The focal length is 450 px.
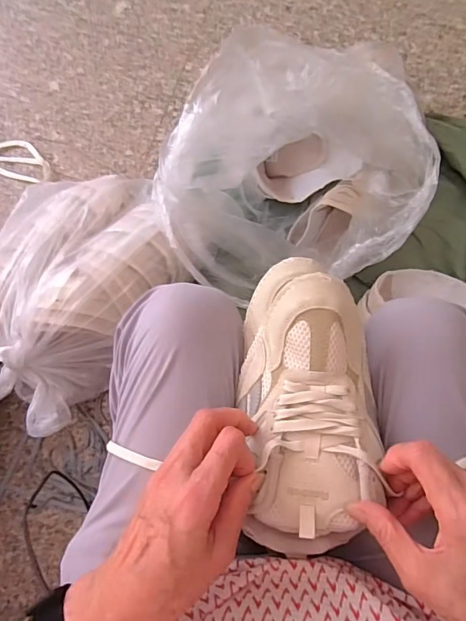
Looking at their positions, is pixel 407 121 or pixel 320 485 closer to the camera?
pixel 320 485

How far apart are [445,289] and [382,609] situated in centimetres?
59.7

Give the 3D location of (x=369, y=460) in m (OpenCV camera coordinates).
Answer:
(0.101, 0.111, 0.326)

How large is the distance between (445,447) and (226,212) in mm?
423

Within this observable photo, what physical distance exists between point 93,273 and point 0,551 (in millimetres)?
506

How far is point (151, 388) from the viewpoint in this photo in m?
0.379

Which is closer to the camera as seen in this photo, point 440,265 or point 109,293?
point 109,293

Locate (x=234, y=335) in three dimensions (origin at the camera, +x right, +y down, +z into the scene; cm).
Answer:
(0.2, 2.3, 40.4)

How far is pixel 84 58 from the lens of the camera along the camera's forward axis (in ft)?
3.155

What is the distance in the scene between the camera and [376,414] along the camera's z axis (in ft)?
1.233

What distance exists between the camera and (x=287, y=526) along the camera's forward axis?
12.71 inches

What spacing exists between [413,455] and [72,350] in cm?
52.8

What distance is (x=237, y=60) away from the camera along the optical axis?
0.563m

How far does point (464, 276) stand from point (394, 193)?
10.23 inches

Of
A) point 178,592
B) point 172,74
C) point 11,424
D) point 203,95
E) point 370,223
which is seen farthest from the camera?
point 172,74

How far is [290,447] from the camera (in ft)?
1.099

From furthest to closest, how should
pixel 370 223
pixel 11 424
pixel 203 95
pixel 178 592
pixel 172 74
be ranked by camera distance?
1. pixel 172 74
2. pixel 11 424
3. pixel 370 223
4. pixel 203 95
5. pixel 178 592

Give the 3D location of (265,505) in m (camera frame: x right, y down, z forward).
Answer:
(0.024, 0.143, 0.326)

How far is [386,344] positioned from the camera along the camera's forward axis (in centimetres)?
38.6

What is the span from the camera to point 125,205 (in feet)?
2.537

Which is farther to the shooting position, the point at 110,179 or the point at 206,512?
the point at 110,179

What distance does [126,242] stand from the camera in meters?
0.666

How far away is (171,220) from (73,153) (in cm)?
41.0
